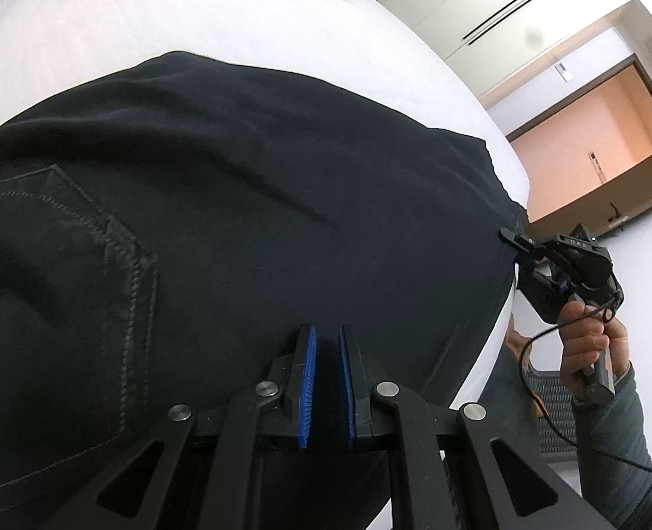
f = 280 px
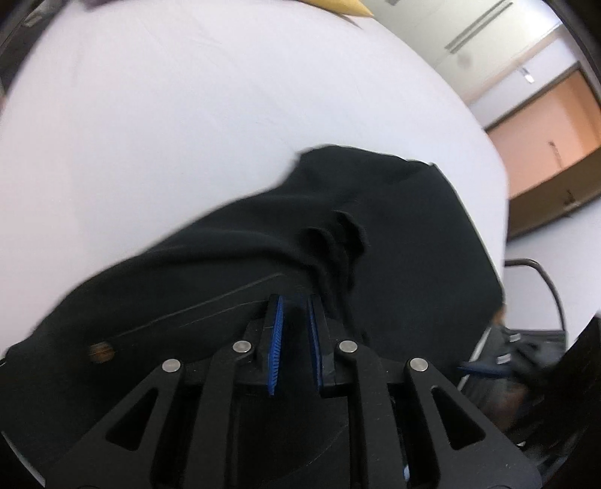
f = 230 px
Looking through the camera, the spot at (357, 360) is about 68 mm away.
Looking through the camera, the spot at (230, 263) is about 129 mm away.
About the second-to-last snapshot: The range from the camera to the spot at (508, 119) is 2214 mm.
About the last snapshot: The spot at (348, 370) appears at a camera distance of 69 mm.
